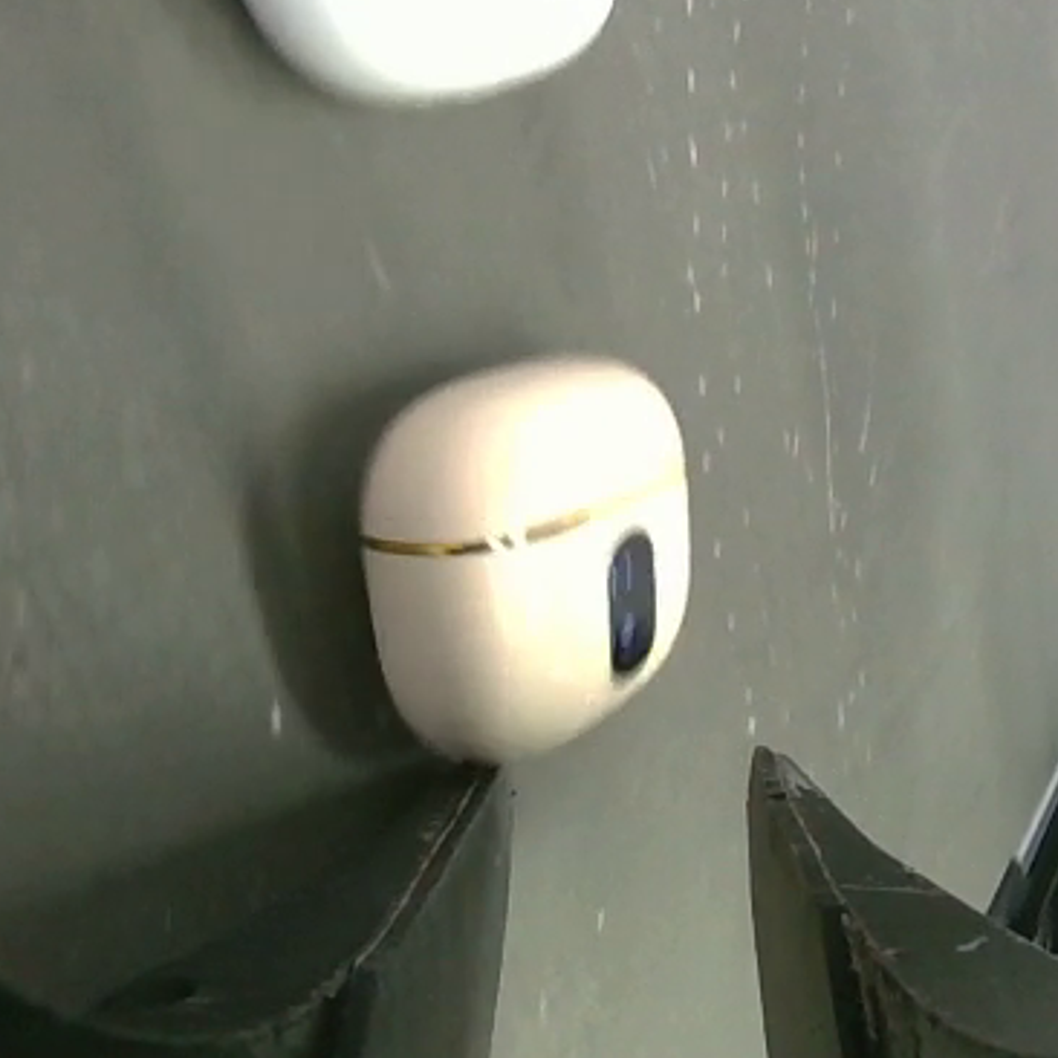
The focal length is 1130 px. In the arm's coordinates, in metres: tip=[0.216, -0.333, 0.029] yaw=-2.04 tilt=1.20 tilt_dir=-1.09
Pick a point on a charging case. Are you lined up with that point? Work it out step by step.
Charging case: at (527, 507)
Where the gripper would land, going straight down: (510, 772)
Gap right in the image ~ -0.029 m
Gap up in the image ~ 0.032 m
Image right, in the arm's axes = (cos(yaw), sin(yaw)) = (cos(-2.04), sin(-2.04)) = (-0.452, -0.892)
Image up, in the arm's axes = (-sin(yaw), cos(yaw)) = (0.892, -0.452)
Move = gap right * image right + gap up * image up = -0.029 * (-0.452, -0.892) + 0.032 * (0.892, -0.452) = (0.042, 0.011) m
New position = tip + move = (0.216, -0.333) + (0.042, 0.011) = (0.258, -0.322) m
Distance to move = sqrt(0.042**2 + 0.011**2) = 0.043 m
Lined up (within 0.02 m)? 0.043 >= 0.02, so no
